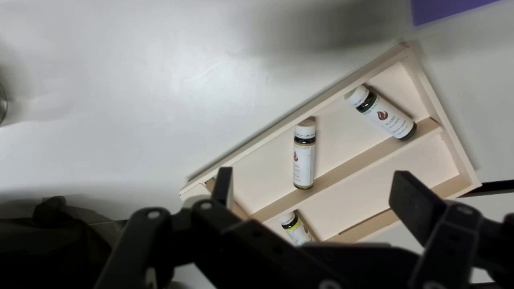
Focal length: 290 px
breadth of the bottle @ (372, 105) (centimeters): 2.2
